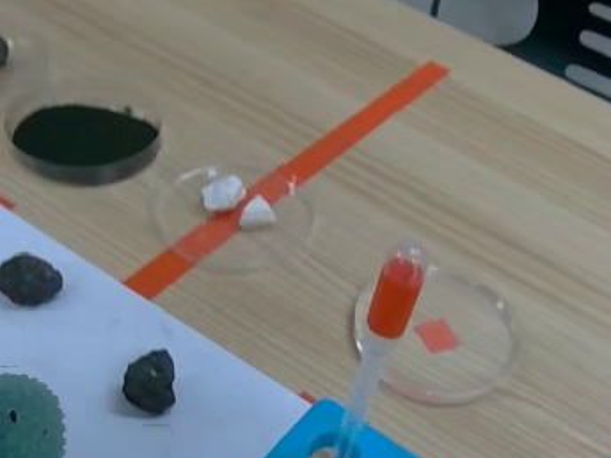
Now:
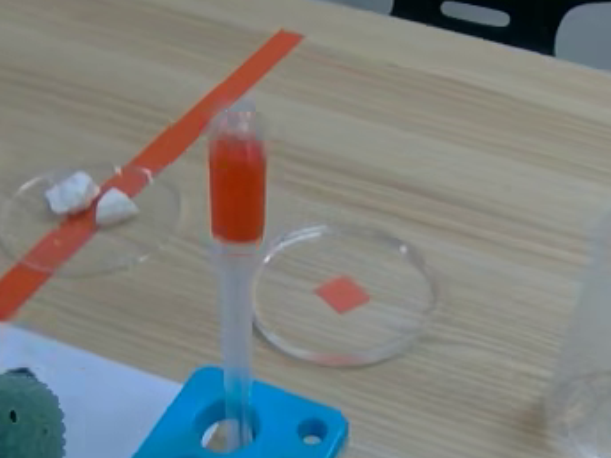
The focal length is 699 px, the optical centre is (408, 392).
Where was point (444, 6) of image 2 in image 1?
[583, 35]
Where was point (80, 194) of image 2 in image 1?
[230, 196]
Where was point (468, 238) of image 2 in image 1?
[557, 304]
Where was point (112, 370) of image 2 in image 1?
[232, 363]
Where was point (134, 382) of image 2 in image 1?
[248, 378]
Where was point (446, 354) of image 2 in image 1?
[516, 409]
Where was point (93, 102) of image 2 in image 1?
[251, 105]
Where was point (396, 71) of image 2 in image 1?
[526, 125]
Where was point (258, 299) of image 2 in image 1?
[364, 324]
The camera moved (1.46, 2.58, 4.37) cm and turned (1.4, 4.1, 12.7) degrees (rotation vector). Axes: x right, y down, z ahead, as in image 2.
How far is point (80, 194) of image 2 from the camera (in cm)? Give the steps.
Same point in image 1: (230, 196)
Lens distortion: small
Without the rotation = (230, 196) rotated by (-1.4, -4.1, -12.7) degrees = (139, 260)
Shift in y = 260 - 194 = 66 px
Pixels from centre = 260 - 392 = -132 px
Depth = (focal length · move down - pixels from centre · move ahead) / shift = (699 · 2.58 - (-132) · 4.37) / 66 = (1803.42 - (-576.84)) / 66 = 2380.26 / 66 = 36.1 cm
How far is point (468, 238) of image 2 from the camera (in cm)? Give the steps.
Same point in image 1: (557, 304)
Lens distortion: small
Without the rotation = (557, 304) rotated by (-1.4, -4.1, -12.7) degrees = (485, 297)
Shift in y = 297 - 238 = 59 px
Pixels from centre = 297 - 392 = -95 px
Depth = (focal length · move down - pixels from centre · move ahead) / shift = (699 · 2.58 - (-95) · 4.37) / 59 = (1803.42 - (-415.15)) / 59 = 2218.57 / 59 = 37.6 cm
